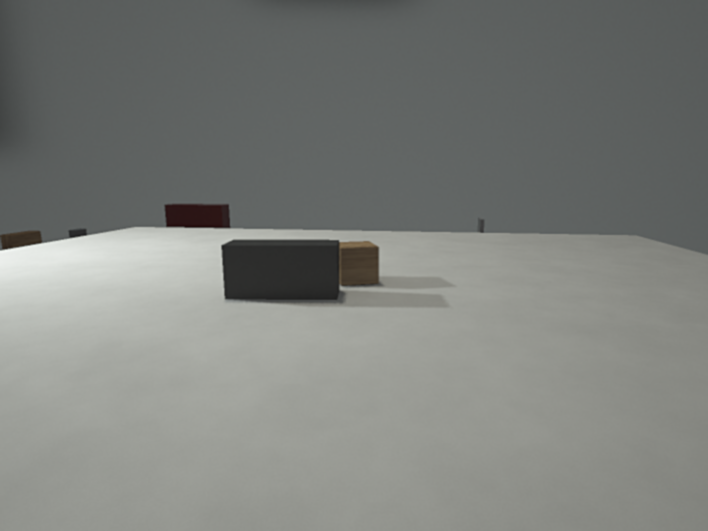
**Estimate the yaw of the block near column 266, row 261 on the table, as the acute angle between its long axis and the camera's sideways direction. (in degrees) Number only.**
2

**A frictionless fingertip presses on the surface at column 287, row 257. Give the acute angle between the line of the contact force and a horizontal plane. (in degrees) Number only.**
0

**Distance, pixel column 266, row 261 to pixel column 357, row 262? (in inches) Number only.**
4

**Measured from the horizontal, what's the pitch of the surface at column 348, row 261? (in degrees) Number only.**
90

